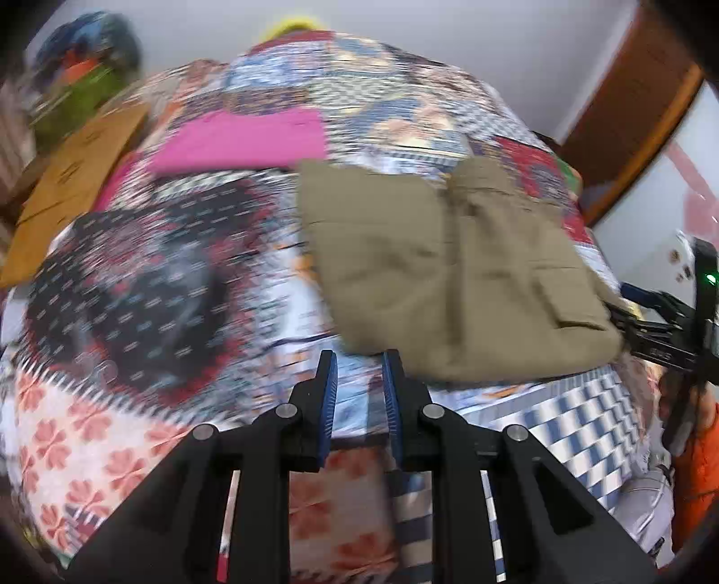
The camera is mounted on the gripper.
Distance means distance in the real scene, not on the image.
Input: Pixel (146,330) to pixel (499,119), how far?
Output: That's roughly 635 mm.
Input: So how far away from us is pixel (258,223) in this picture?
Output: The depth is 237 mm.
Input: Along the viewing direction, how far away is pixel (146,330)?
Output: I'd estimate 167 mm.
